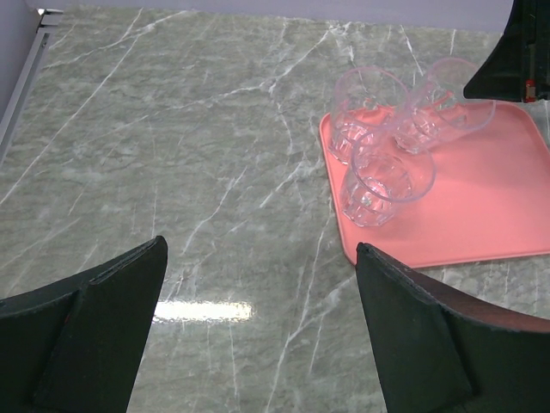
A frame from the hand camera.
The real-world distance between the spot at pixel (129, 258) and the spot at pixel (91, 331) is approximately 31 millimeters.
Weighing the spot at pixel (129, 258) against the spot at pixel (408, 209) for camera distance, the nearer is the spot at pixel (129, 258).
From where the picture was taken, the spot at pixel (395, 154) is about 439 millimeters away.
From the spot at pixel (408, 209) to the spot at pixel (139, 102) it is 375 millimeters.
